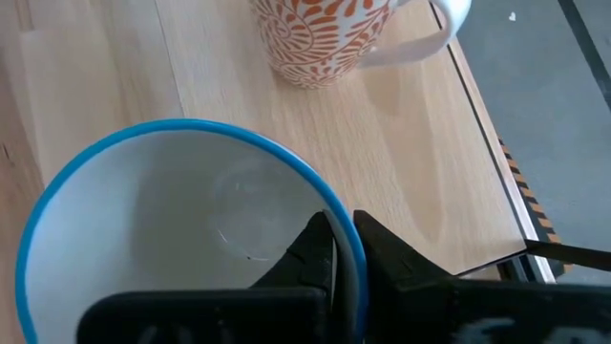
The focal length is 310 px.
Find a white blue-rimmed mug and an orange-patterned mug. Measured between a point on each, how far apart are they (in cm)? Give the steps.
White blue-rimmed mug: at (204, 187), depth ≈ 12.2 cm
Orange-patterned mug: at (319, 32), depth ≈ 13.6 cm
Offset in the image plane ≈ 8.1 cm
Depth offset = 13.6 − 12.2 = 1.4 cm
Distance = √(offset in the image plane² + depth offset²) = √(8.1² + 1.4²) = 8.2 cm
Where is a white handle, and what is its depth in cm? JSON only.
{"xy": [410, 52], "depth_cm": 15.6}
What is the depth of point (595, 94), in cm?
131.6
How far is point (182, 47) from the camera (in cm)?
21.3
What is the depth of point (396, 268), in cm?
6.8
